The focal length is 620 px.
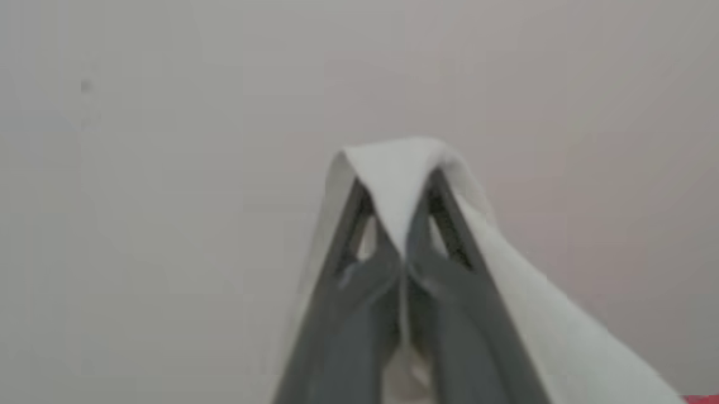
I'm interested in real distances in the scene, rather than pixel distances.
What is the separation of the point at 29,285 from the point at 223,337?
4.65 inches

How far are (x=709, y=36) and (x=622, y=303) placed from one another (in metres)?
0.19

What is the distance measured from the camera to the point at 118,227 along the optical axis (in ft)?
1.25

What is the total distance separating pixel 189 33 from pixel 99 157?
88mm

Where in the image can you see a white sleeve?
[595,394]

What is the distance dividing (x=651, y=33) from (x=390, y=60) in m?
0.16

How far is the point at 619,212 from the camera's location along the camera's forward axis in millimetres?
404

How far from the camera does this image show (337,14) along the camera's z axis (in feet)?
1.11

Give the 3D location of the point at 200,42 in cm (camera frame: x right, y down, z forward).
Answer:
(-8.7, -8.7, 34.1)

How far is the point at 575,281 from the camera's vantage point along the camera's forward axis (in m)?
0.42

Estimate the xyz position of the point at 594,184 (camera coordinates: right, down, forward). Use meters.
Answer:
(0.149, -0.010, 0.394)

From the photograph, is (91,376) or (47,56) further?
(91,376)

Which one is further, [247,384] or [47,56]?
[247,384]

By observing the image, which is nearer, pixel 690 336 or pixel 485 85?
pixel 485 85

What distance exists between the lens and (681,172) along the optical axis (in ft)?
1.30

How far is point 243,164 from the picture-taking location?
0.37 metres

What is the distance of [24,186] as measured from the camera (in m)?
0.37

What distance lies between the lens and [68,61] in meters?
0.34
